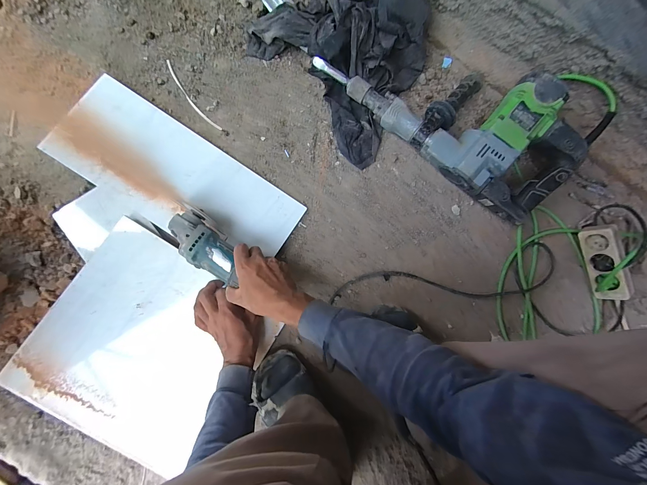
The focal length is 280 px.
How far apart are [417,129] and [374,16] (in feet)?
0.809

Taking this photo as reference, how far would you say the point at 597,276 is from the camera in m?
0.620

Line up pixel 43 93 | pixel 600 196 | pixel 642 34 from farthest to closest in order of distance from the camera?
pixel 600 196, pixel 43 93, pixel 642 34

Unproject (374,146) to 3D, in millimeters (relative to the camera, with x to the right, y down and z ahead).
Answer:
(113, -215, 628)

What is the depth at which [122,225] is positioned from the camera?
54.3 cm

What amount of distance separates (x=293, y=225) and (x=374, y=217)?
7.03 inches

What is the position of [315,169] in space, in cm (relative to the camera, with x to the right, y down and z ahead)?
(-1.8, -16.2, 62.0)

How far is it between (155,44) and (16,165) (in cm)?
38.0

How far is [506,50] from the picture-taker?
0.614 meters

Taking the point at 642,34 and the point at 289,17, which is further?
the point at 289,17

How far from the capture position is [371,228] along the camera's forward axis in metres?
0.616

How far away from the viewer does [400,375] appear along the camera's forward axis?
0.330m

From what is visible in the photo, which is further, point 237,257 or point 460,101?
point 460,101

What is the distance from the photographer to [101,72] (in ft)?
2.008

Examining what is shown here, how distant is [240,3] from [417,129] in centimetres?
50.6

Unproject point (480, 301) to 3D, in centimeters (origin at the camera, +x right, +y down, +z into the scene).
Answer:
(34.6, 12.9, 61.9)

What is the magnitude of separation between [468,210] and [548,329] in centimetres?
31.8

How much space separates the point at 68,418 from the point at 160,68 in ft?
2.352

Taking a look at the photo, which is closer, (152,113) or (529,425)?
(529,425)

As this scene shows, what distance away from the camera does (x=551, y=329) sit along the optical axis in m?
0.632

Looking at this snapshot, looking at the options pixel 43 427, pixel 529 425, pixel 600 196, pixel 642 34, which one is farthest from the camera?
pixel 600 196

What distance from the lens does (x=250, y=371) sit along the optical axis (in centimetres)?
48.4

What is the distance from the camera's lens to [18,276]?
534mm
